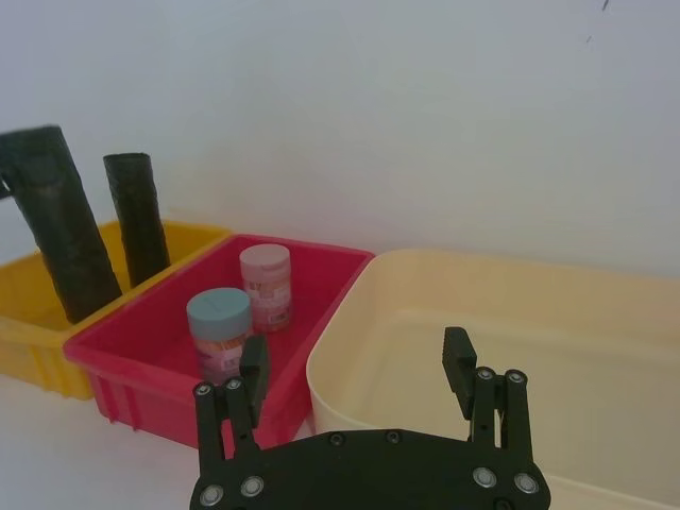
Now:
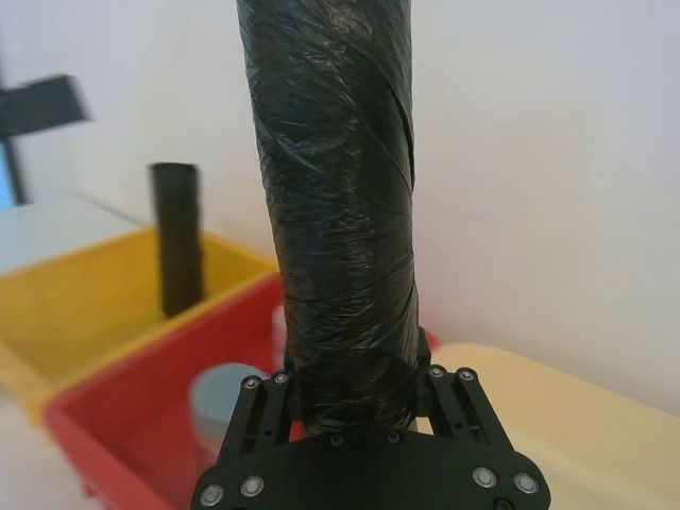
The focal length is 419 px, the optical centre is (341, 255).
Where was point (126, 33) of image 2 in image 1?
[47, 55]
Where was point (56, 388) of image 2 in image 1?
[68, 332]
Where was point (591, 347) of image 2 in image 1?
[492, 235]
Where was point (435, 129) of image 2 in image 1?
[339, 88]
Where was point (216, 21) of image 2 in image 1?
[135, 32]
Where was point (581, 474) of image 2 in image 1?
[503, 328]
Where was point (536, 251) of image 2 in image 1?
[435, 169]
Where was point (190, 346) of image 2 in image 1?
[172, 297]
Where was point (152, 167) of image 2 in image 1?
[106, 157]
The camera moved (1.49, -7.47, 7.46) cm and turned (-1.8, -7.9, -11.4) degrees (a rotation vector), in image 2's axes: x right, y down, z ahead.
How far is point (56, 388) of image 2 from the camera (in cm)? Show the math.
Same point in image 1: (68, 332)
Lens distortion: small
With the camera's turn undone = (68, 332) rotated by (1.8, 7.9, 11.4) degrees = (137, 268)
Parallax in y = 268 - 388 = -120 px
Pixels from centre = 268 - 255 = 13 px
Depth = (focal length * move down - pixels from centre * move ahead) / parallax = (419 * (-7.47) - 13 * 7.46) / (-120) = (-3129.93 - 96.98) / (-120) = -3226.91 / (-120) = 26.9 cm
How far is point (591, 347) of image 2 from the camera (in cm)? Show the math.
Same point in image 1: (492, 235)
Lens distortion: small
With the camera's turn undone = (492, 235) rotated by (1.8, 7.9, 11.4) degrees = (563, 258)
Parallax in y = 258 - 347 = -89 px
Pixels from centre = 258 - 255 = 3 px
Depth = (focal length * move down - pixels from centre * move ahead) / parallax = (419 * (-7.47) - 3 * 7.46) / (-89) = (-3129.93 - 22.38) / (-89) = -3152.31 / (-89) = 35.4 cm
